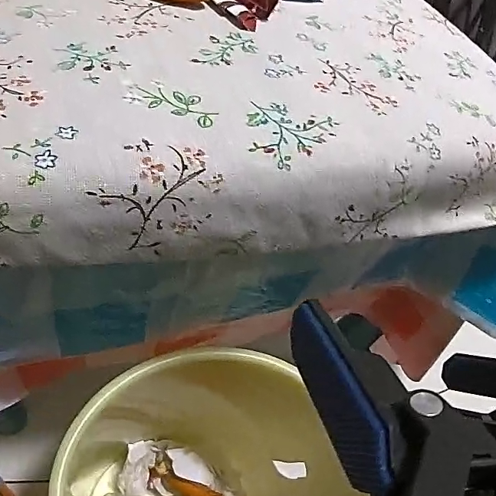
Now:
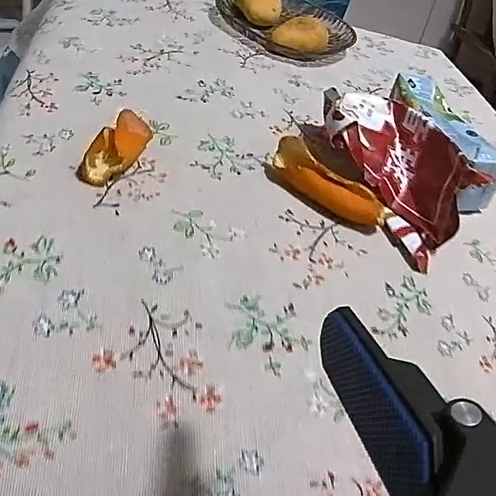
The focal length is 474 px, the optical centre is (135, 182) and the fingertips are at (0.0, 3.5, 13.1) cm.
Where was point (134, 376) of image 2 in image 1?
out of view
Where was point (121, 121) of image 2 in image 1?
out of view
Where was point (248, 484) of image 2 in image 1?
[63, 147]
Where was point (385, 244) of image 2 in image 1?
[212, 15]
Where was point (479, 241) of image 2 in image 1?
[318, 17]
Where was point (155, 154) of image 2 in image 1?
out of view
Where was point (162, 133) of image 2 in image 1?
out of view
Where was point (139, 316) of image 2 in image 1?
out of view
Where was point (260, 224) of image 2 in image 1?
[91, 6]
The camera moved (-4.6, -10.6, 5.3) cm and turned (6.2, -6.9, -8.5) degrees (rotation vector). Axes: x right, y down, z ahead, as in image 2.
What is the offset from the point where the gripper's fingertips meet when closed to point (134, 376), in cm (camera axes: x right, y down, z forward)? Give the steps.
Match in image 1: out of view, so can't triangulate
Depth by eye ≈ 17.6 cm
Right of the camera ≈ 0.0 cm
Down from the camera ≈ 7.7 cm
Offset = (right, down, depth) - fingertips = (0.0, 7.7, 17.6) - (0.0, 3.5, 13.1) = (0.0, 4.2, 4.5) cm
Would closing now pinch that exact spot? no
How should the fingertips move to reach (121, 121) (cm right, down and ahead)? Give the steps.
Match in image 1: out of view, so can't triangulate
Depth by eye ≈ 27.0 cm
Right of the camera = (x - centre x) * depth / focal length = (121 - 135) * 27.0 / 474 = -0.8 cm
Down from the camera = (y - centre y) * depth / focal length = (121 - 182) * 27.0 / 474 = -3.5 cm
Offset = (right, down, depth) - fingertips = (-0.8, -3.5, 27.0) - (0.0, 3.5, 13.1) = (-0.8, -7.0, 13.9) cm
Would closing now pinch that exact spot? no
